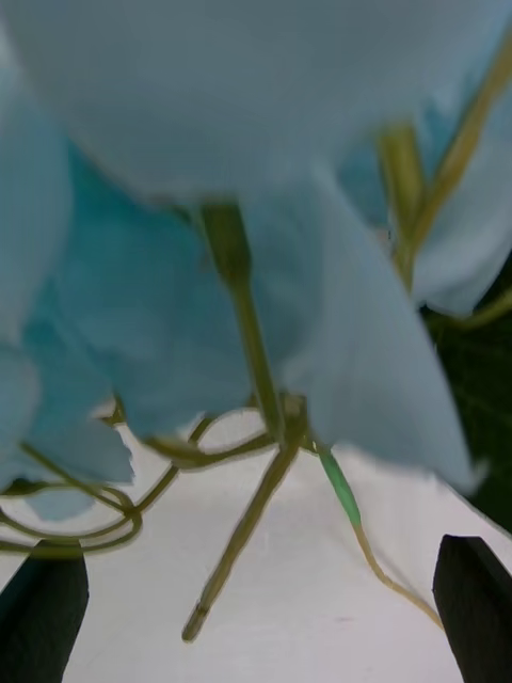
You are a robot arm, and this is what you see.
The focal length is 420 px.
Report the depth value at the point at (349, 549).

Roughly 6.2 inches.

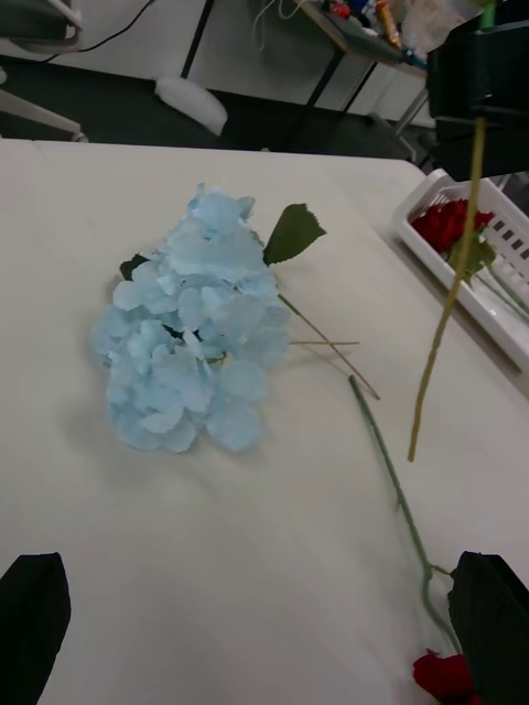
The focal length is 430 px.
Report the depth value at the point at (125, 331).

Roughly 12.9 inches.

